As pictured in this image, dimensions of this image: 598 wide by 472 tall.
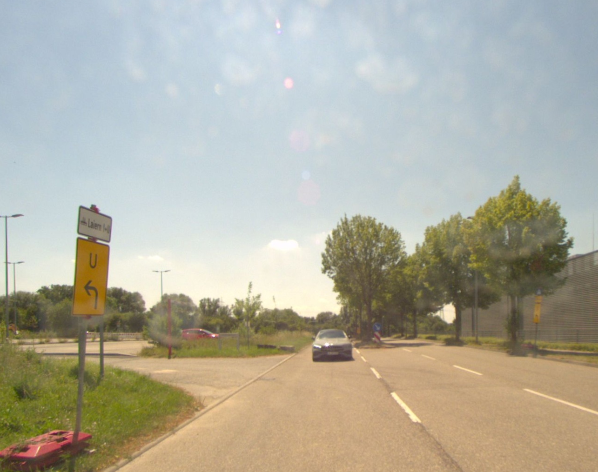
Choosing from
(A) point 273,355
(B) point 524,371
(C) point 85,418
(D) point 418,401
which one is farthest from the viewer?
(A) point 273,355

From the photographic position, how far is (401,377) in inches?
490

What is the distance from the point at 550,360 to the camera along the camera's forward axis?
1462 centimetres

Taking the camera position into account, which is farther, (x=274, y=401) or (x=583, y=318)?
(x=583, y=318)

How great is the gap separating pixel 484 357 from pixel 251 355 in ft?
38.9

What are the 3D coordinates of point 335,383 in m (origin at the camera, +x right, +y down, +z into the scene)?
(1.09, 4.29, 11.83)

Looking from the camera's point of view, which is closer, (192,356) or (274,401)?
(274,401)

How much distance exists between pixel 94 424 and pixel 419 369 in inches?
439

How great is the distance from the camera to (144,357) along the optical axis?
20.6m

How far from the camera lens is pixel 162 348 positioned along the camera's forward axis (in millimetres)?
20906

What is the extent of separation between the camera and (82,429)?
6189mm

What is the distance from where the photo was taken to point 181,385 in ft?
39.3

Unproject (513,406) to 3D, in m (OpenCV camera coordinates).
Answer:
(4.30, 3.34, 7.62)

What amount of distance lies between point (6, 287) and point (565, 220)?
38.7 meters

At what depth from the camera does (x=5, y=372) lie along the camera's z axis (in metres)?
9.73

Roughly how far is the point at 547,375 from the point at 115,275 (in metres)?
11.6

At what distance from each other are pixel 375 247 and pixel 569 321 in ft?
61.6

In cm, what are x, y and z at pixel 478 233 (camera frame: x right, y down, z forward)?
(896, -12, 2089)

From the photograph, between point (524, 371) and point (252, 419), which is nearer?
point (252, 419)

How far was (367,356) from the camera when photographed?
21.0 m

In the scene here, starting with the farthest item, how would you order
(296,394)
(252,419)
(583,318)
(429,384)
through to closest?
(583,318) > (429,384) > (296,394) > (252,419)

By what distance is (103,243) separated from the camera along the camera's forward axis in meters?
5.60

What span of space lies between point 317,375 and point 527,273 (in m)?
11.6
